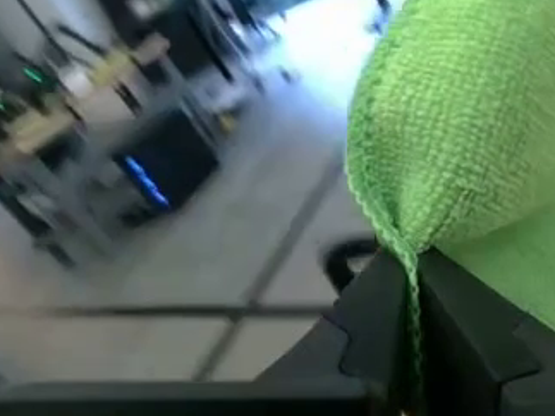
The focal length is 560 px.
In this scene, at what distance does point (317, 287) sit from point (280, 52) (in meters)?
3.194

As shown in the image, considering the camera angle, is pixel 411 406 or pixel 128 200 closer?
pixel 411 406

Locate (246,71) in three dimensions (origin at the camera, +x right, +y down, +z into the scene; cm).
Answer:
(-24.7, -114.5, 466.7)

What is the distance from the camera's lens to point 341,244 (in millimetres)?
603

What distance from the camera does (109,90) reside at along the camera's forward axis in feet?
12.960

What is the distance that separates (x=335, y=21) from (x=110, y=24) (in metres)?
1.750

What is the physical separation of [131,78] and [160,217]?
1.035 meters

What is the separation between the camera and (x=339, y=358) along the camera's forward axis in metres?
0.064

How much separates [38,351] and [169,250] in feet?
2.656

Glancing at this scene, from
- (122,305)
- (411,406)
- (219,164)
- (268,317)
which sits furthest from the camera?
(219,164)

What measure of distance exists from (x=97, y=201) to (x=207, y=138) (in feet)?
2.657

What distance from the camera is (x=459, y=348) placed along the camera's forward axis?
0.232 ft

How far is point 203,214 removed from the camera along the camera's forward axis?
3.314 meters

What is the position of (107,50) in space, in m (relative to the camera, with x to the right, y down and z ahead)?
(-1.164, -1.095, 3.974)

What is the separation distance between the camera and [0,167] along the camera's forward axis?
3454mm

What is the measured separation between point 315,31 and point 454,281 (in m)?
4.898

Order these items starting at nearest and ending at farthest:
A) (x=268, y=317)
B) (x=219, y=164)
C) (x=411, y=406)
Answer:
(x=411, y=406), (x=268, y=317), (x=219, y=164)

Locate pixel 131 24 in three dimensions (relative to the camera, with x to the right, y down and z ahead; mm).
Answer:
(-1082, -1377, 4266)

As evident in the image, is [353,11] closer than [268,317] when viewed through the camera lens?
No

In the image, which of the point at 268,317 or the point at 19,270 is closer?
the point at 268,317

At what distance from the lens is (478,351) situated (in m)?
0.063

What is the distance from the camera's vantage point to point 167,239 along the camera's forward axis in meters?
3.301

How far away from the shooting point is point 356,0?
4.180 m
